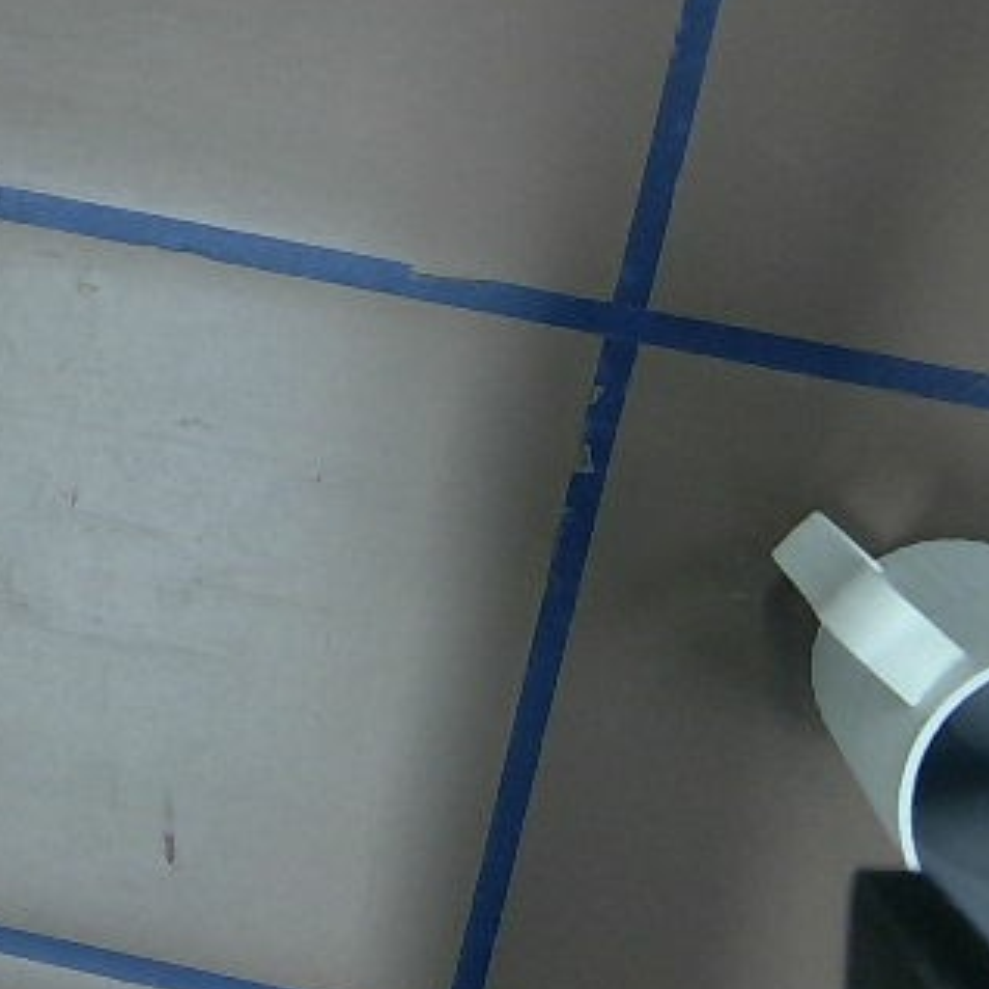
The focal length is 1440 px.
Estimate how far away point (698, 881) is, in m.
0.449
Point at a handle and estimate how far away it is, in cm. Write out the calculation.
Pixel: (881, 629)
Endpoints: (837, 636), (890, 585)
Apparent size = sqrt((890 - 837)^2 + (636 - 585)^2) = 74 px
Real size ≈ 1.8 cm
Depth = focal length * real size / apparent size = 1440 * 1.8 / 74 = 35.0 cm
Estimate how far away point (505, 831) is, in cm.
45.2
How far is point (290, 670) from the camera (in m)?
0.450
